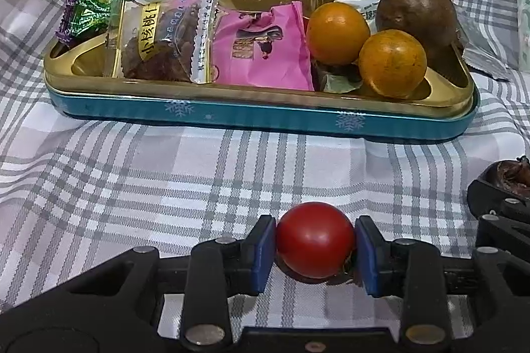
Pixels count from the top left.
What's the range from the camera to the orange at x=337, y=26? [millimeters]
about 206 millimeters
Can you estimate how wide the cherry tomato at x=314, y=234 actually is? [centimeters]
about 3.0 centimeters
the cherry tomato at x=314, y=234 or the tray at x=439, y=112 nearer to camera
the cherry tomato
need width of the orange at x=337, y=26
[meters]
about 0.035 meters
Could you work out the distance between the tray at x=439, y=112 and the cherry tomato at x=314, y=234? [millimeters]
about 121 millimeters
